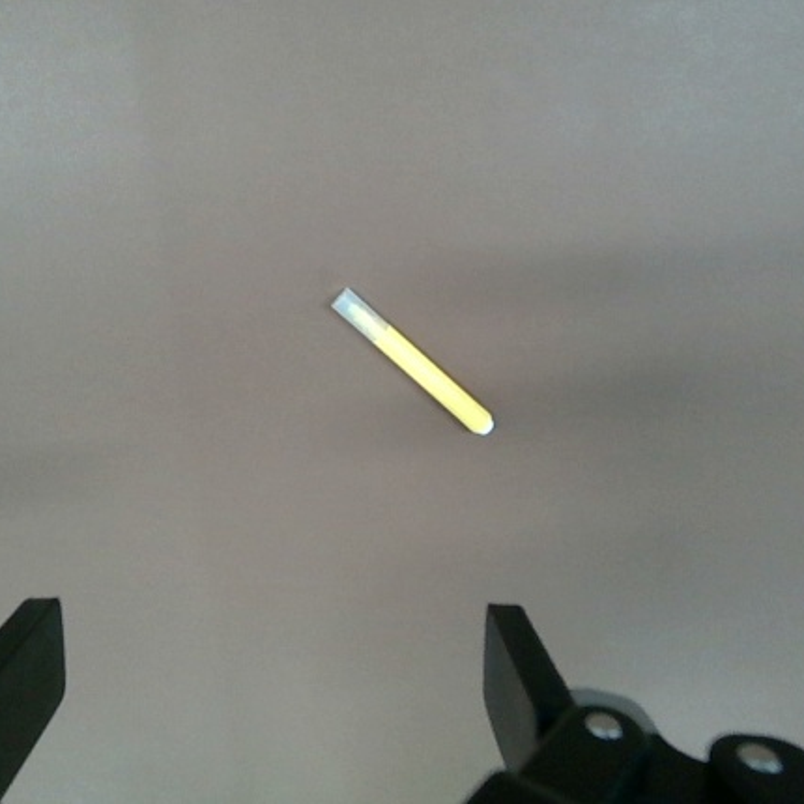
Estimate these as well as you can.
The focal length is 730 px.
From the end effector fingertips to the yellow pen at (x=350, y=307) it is 30 cm.
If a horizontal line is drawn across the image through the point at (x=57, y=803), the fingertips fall above it.
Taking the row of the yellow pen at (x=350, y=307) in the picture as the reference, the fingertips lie below it.
